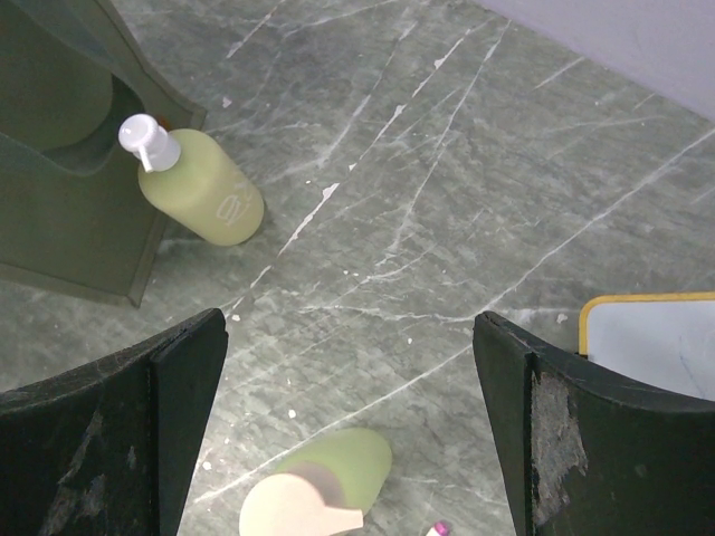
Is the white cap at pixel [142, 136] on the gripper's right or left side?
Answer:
left
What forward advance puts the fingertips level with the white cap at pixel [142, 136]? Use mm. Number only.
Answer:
192
